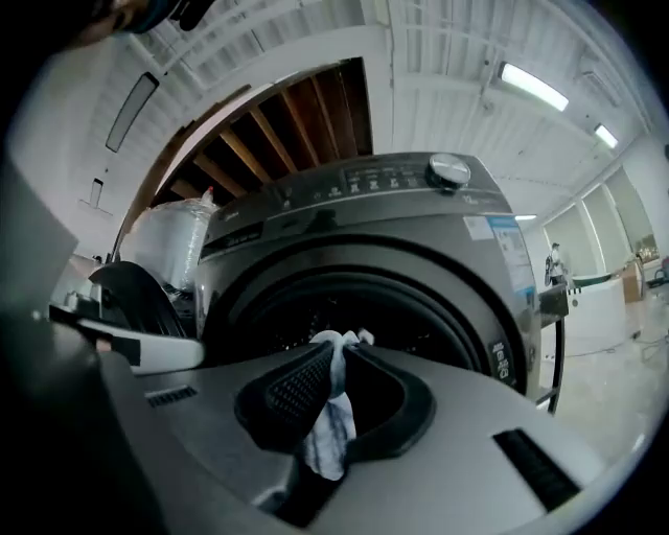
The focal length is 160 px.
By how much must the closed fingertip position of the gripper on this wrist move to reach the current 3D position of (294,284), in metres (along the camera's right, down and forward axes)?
(-0.050, -0.028, 0.093)

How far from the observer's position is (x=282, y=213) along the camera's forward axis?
22.0 cm

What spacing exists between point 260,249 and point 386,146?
2.055 meters

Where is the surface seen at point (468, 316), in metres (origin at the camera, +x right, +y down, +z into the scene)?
(0.145, 0.056, 0.142)

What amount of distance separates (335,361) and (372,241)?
0.442ft

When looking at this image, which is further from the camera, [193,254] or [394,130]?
[394,130]

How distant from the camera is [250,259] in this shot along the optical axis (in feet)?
0.703

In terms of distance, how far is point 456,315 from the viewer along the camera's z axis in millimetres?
147

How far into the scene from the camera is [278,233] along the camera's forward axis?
0.213 meters

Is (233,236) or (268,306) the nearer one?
(268,306)

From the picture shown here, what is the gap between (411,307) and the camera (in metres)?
0.165

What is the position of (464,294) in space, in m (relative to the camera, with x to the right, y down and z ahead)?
(0.141, 0.032, 0.148)

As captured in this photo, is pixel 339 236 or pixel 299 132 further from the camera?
pixel 299 132

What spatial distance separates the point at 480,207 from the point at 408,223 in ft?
0.371

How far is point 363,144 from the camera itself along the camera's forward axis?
1.722 metres

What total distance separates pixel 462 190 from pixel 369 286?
19.0 centimetres

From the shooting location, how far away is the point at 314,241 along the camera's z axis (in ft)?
0.652

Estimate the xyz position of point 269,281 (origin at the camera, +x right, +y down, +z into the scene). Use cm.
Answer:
(-9.5, 2.2, 20.6)

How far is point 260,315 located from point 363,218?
188 mm

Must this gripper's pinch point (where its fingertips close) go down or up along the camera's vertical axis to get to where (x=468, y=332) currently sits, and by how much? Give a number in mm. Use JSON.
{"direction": "down", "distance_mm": 22}

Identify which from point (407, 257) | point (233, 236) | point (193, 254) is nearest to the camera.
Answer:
point (407, 257)

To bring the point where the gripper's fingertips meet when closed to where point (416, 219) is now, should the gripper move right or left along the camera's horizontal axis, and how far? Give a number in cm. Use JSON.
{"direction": "right", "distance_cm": 10.1}

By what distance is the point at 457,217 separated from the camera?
6.50 inches

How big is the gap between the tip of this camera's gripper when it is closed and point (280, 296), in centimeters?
11.7

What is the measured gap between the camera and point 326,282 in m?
0.192

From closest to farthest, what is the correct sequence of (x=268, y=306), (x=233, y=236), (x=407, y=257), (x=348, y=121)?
(x=407, y=257), (x=268, y=306), (x=233, y=236), (x=348, y=121)

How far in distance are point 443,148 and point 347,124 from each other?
58.57 inches
